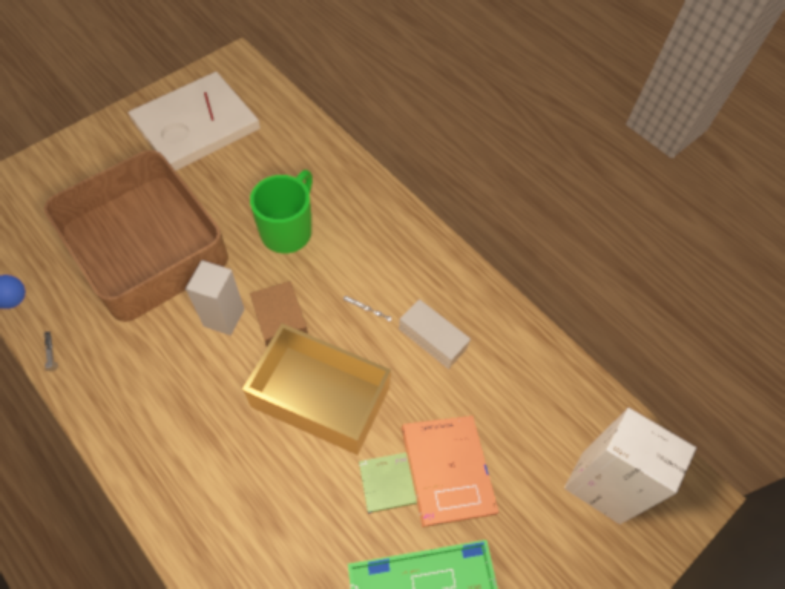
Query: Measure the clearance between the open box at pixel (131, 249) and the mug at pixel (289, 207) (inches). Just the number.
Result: 1.6
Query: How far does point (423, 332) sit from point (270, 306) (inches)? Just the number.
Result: 7.1
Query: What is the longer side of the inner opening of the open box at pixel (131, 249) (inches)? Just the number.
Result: 6.6
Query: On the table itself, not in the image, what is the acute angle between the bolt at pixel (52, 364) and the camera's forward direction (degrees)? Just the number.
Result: 23
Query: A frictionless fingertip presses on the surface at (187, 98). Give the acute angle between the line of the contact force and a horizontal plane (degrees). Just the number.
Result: 90
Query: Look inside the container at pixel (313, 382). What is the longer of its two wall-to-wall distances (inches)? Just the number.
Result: 4.8
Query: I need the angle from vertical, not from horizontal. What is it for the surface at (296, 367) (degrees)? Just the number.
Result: 90
